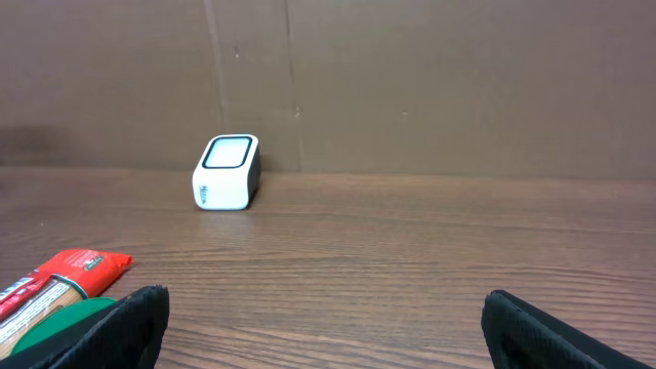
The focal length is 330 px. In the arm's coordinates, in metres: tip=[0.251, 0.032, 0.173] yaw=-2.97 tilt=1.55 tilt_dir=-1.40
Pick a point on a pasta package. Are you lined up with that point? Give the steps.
Pasta package: at (80, 272)
Where the gripper would land, going straight down: below the picture
Error right in the picture ~ -0.273 m
Error up in the picture ~ 0.207 m
Picture right, in the arm's axes = (cos(yaw), sin(yaw)) = (cos(-2.97), sin(-2.97)) = (-0.985, -0.171)
Picture up, in the arm's axes = (-sin(yaw), cos(yaw)) = (0.171, -0.985)
Move = error right * picture right + error up * picture up = -0.273 * (-0.985, -0.171) + 0.207 * (0.171, -0.985) = (0.304, -0.157) m
Goal = tip + move = (0.251, 0.032) + (0.304, -0.157) = (0.555, -0.125) m
Distance to move = sqrt(0.304**2 + (-0.157)**2) = 0.342 m
Lined up (within 0.02 m)? 0.342 >= 0.02, so no
